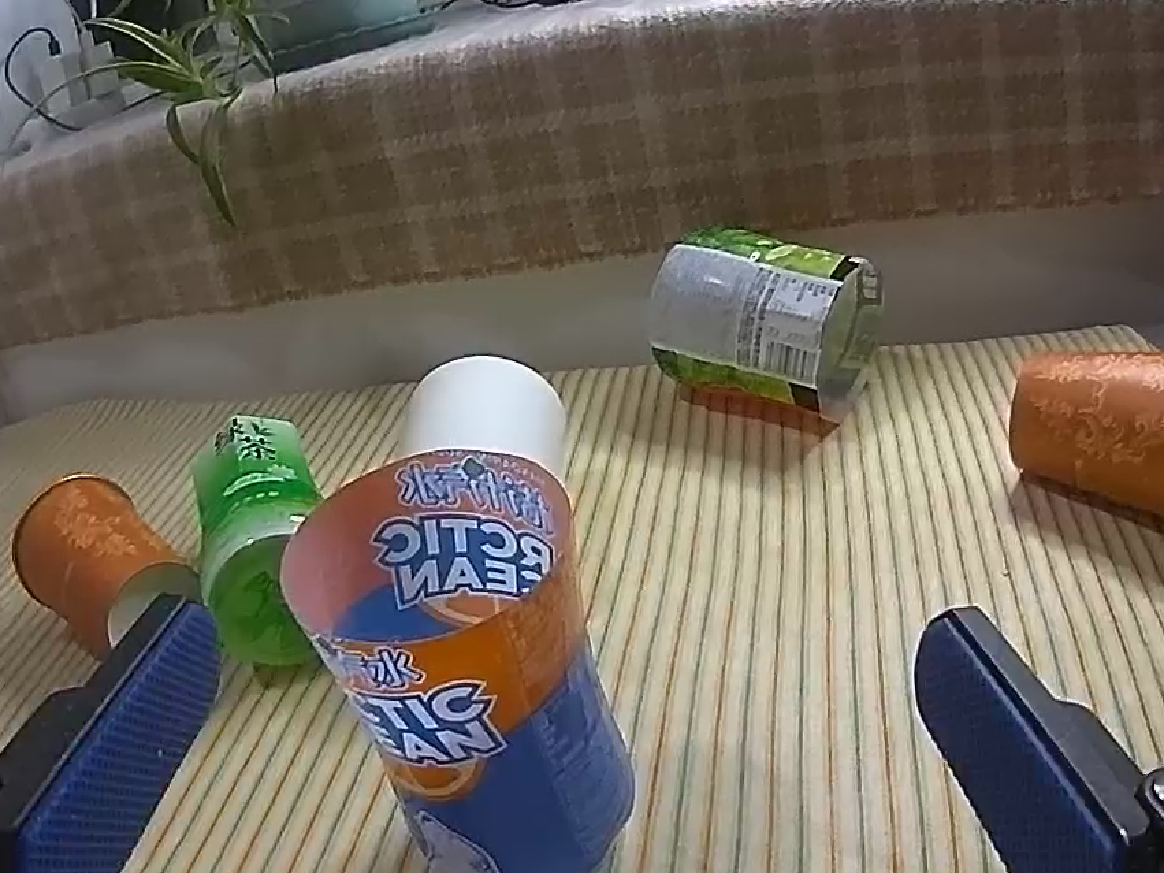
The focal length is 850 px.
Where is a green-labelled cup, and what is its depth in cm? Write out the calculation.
Position in the image: (761, 316)
Opposite edges: (751, 388), (778, 244)
Apparent size = √((778 − 751)² + (388 − 244)²) = 147 px
Physical size ≈ 6.9 cm
Depth = focal length × physical size / apparent size = 850 × 6.9 / 147 = 39.9 cm
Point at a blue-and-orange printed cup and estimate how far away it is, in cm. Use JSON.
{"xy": [473, 679], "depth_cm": 15.9}
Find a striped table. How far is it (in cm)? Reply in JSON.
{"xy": [829, 775], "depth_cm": 23.1}
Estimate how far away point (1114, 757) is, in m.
0.067
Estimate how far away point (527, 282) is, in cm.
49.7
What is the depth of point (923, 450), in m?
0.365
